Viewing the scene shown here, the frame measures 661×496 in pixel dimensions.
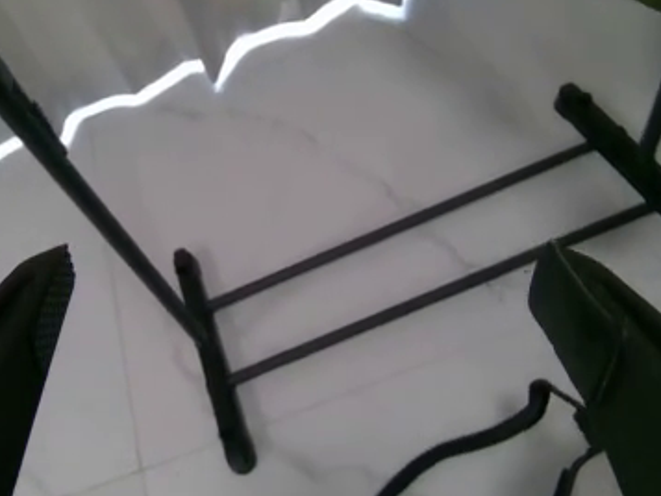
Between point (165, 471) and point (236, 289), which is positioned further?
point (236, 289)

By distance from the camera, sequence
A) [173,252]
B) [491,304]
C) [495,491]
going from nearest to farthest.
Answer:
[495,491] → [491,304] → [173,252]

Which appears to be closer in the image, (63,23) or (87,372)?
(87,372)

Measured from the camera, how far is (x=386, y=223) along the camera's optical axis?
3.377ft

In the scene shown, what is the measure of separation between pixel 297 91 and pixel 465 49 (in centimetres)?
33.5

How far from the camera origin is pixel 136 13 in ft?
3.923

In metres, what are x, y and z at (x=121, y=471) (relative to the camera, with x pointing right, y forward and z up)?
(-0.312, 0.852, -0.335)

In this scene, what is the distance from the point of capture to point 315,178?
1114 mm

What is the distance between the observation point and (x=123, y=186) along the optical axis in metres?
1.190

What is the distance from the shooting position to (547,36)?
120.4 centimetres

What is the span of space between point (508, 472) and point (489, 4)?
93.0cm

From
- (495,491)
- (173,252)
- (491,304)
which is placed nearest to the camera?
(495,491)

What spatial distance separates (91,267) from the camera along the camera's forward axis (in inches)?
42.63

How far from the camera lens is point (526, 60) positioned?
1.180 meters

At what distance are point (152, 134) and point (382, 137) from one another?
487 mm

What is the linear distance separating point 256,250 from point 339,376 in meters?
0.283

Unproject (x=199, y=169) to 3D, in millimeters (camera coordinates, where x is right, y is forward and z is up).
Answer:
(-262, 1179, 156)

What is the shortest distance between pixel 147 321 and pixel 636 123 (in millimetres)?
870

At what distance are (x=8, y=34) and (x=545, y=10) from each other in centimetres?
104.7

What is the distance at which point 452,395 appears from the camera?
0.842 m

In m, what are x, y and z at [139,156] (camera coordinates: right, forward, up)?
(-0.399, 1.229, 0.192)

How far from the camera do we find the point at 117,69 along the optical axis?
4.154 feet
